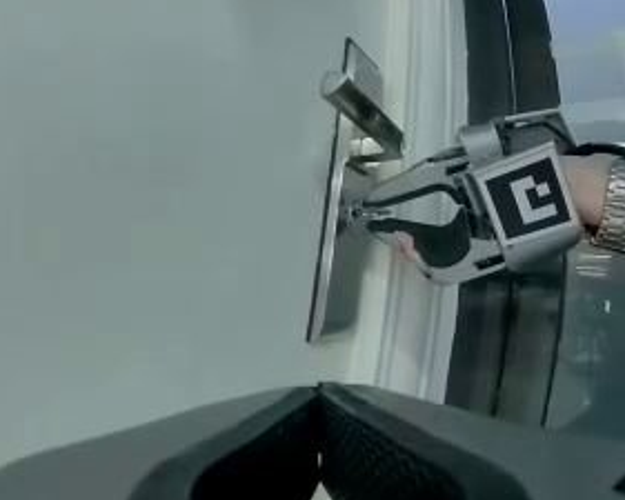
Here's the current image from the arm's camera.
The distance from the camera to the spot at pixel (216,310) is 24 centimetres.
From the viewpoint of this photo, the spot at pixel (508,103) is 60 centimetres away.
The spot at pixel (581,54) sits 57 centimetres from the camera.
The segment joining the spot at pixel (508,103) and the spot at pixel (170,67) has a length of 68 centimetres.
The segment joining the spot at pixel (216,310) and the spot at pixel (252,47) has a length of 21 centimetres.
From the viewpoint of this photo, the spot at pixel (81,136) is 16 centimetres away.
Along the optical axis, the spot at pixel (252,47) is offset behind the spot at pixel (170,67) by 5 centimetres.
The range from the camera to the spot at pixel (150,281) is 20 centimetres.
